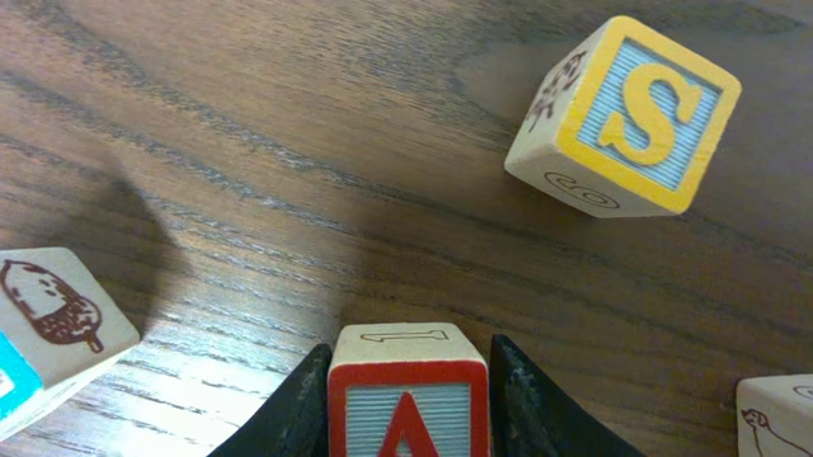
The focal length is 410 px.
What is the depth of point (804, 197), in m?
0.113
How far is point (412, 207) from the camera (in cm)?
10.5
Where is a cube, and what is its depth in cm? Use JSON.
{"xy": [66, 329], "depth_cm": 8.1}
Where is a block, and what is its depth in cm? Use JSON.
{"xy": [614, 146], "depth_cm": 7.8}
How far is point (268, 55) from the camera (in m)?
0.103
